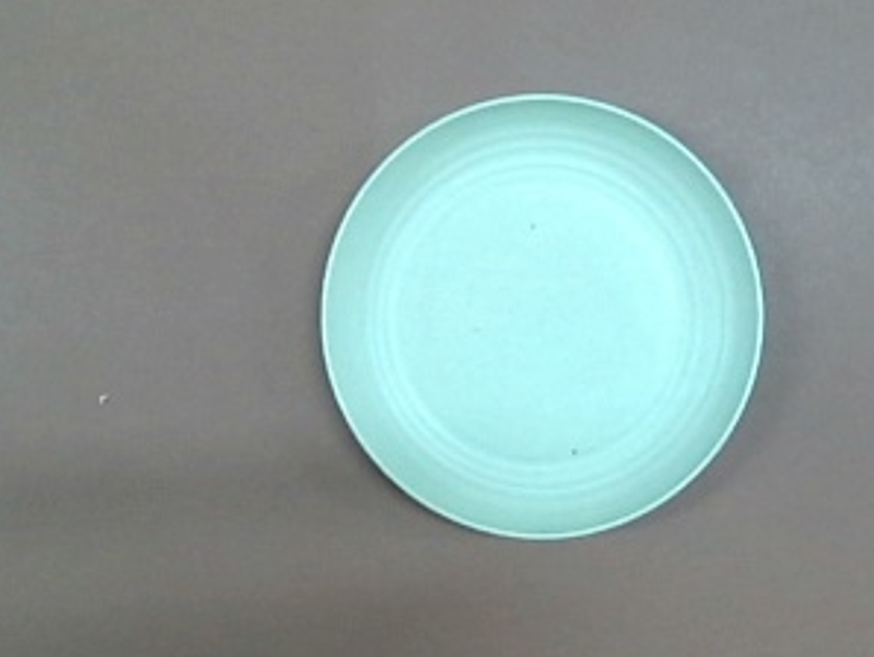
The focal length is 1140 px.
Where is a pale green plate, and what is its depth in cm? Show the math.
Location: (541, 291)
Edges: (542, 98), (542, 538)
Span in pixels = 538 - 98 = 440 px
Real span ≈ 22.6 cm
Distance = focal length · real span / span in pixels = 1140 · 22.6 / 440 = 58.6 cm
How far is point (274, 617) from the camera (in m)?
0.62
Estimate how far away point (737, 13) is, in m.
0.58
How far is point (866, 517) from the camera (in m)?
0.62
